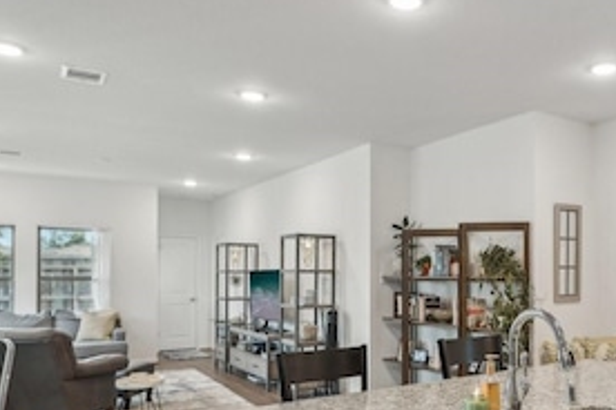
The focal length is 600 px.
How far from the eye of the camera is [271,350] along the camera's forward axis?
722 cm

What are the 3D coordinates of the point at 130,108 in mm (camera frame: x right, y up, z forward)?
(-1260, 702, 5071)

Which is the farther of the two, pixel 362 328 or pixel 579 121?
pixel 362 328

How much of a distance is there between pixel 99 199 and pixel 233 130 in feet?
14.4

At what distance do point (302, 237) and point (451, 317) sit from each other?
7.25 feet

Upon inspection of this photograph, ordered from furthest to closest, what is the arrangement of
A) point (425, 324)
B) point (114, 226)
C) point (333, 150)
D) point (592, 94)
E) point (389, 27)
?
point (114, 226) > point (333, 150) > point (425, 324) > point (592, 94) > point (389, 27)

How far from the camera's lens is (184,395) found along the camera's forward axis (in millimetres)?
6918

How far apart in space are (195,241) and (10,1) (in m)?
8.03

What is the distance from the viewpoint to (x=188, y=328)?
35.4 feet

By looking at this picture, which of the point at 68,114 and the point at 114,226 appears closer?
the point at 68,114

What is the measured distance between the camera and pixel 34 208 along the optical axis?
9179 millimetres

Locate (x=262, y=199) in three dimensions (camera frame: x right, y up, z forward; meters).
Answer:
(-0.55, 0.04, 8.88)

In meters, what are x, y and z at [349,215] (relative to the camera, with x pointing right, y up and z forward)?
(0.48, -0.12, 6.31)

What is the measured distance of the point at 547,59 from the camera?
11.0ft

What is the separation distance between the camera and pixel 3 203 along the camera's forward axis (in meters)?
9.07

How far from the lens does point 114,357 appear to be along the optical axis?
5.80 m

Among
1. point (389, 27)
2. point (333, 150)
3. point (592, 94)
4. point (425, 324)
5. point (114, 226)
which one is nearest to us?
point (389, 27)

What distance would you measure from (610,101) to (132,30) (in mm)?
3077

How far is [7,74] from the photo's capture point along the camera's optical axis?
14.5ft

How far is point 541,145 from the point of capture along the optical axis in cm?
437

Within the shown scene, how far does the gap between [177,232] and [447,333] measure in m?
6.74

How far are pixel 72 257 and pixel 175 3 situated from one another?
6.99 m

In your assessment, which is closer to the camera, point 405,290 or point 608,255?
point 608,255
